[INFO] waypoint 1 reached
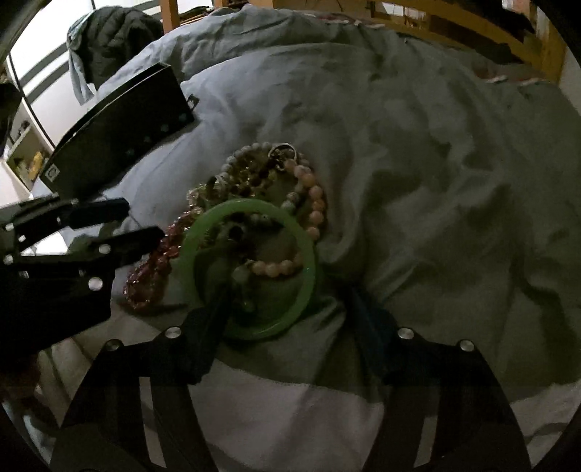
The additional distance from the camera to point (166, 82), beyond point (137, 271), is 24 millimetres.
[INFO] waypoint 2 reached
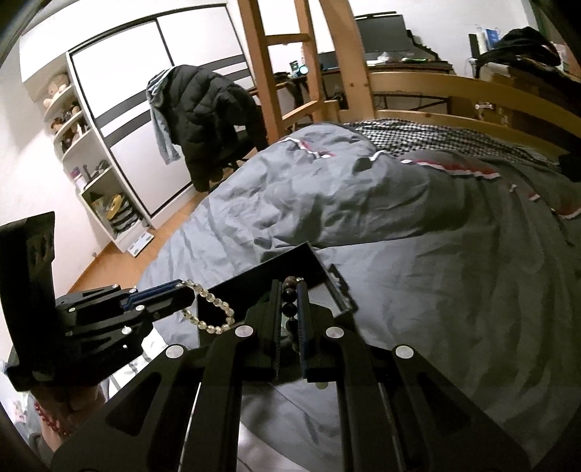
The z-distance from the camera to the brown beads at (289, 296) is 117 millimetres.
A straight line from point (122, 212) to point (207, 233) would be 1862 millimetres long.
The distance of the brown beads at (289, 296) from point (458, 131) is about 737 millimetres.
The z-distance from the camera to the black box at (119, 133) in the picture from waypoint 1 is 148 millimetres.
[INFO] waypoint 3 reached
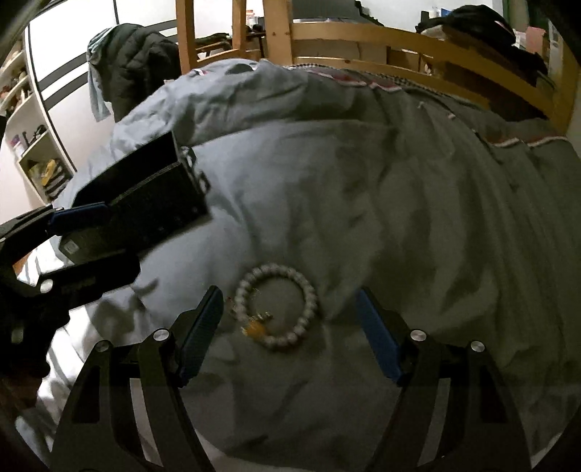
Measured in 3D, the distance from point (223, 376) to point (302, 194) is 171 millimetres.
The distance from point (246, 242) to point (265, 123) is 175 millimetres.
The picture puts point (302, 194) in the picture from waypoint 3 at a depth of 213 millimetres.
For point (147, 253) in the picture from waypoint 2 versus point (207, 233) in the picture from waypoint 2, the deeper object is point (147, 253) in the picture from waypoint 2.
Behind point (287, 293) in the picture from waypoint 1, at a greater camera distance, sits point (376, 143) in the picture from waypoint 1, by 35 millimetres.
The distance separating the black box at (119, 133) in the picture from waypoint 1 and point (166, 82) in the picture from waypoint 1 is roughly 64 millimetres.
